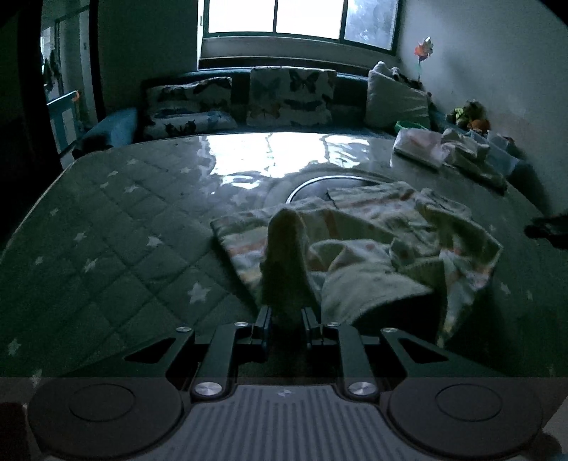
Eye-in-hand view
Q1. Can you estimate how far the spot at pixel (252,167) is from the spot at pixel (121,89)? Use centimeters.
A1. I get 185 centimeters.

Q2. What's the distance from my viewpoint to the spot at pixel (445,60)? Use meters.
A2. I'd say 1.60 meters.

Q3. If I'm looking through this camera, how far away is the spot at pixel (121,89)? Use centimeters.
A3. Depth: 142 centimeters.

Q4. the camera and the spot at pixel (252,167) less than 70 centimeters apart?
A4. yes

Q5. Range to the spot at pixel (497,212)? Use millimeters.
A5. It's about 421 millimeters away.

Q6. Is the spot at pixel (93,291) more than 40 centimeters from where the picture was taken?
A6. no

